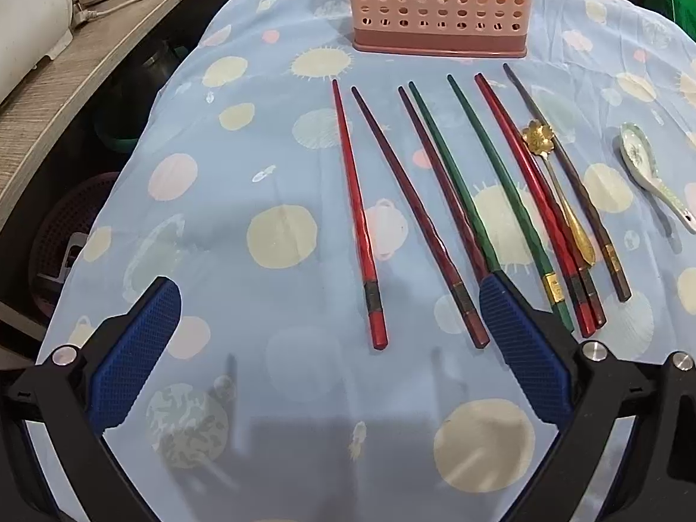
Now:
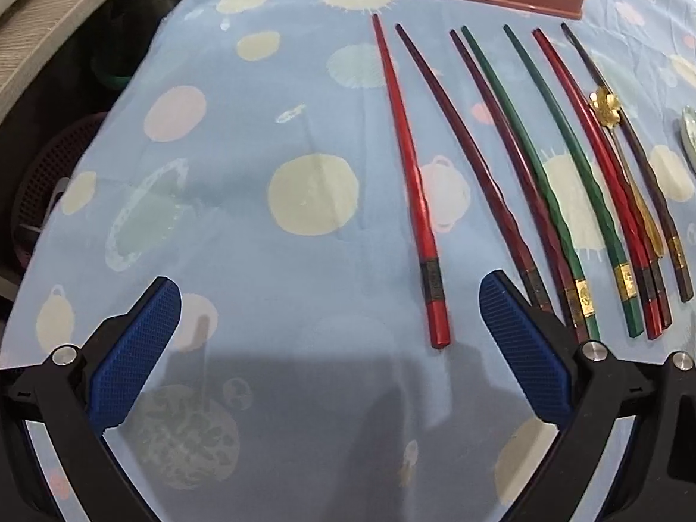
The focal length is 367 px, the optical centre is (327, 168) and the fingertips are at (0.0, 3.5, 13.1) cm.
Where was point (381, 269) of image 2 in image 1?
[333, 291]
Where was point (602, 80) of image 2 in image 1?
[539, 112]
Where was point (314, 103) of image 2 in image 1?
[282, 163]
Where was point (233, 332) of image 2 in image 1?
[221, 342]
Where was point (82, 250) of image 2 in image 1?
[102, 289]
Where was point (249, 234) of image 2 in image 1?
[232, 270]
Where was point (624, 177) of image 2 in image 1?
[553, 198]
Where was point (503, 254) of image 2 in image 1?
[435, 273]
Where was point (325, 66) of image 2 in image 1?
[291, 131]
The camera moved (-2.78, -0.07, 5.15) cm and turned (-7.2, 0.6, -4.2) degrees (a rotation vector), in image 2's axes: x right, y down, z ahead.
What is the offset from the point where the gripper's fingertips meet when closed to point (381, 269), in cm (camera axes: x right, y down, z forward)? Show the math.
Match in image 1: (333, 291)
Lens distortion: small
Without the rotation = (333, 291) rotated by (7.2, -0.6, 4.2) degrees = (322, 242)
Shift in x = 322 − 381 = -59 px
Pixels from centre = 322 − 327 = -5 px
Depth = (focal length × move right − pixels from centre × move ahead) ÷ shift = (367 × (-2.78) − (-5) × 5.15) ÷ (-59) = (-1020.26 − (-25.75)) ÷ (-59) = -994.51 ÷ (-59) = 16.9 cm
Right of the camera ≈ 2.6 cm
Down from the camera ≈ 4.8 cm
From the fingertips = (right, down, depth) − fingertips = (2.6, 4.8, 16.9) − (0.0, 3.5, 13.1) = (2.6, 1.3, 3.8) cm
Would the fingertips close on that exact spot? no
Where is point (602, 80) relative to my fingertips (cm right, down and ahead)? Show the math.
Match in image 1: (539, 112)
Lens distortion: too large to triangulate
Depth ≈ 21.2 cm
Right of the camera ≈ 20.7 cm
Down from the camera ≈ -6.6 cm
From the fingertips = (right, down, depth) − fingertips = (20.7, -6.6, 21.2) − (0.0, 3.5, 13.1) = (20.7, -10.1, 8.1) cm
Would the fingertips close on that exact spot? no
